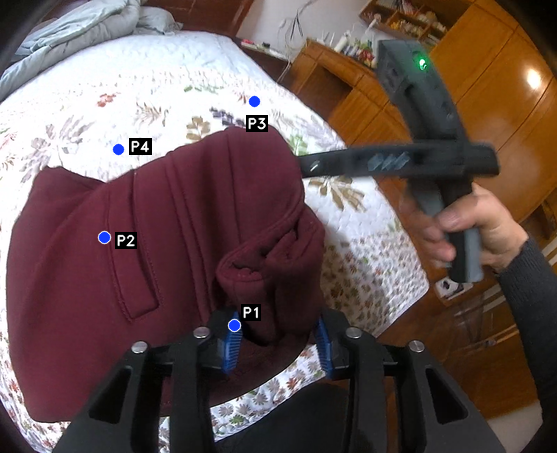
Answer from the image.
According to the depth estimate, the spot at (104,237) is 10.3 centimeters from the camera.
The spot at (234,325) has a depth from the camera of 8.3 centimeters.
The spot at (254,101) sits 43.3 centimeters from the camera.
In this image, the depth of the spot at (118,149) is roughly 21.9 centimeters.
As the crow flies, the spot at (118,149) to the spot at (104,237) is 20.2 centimeters.
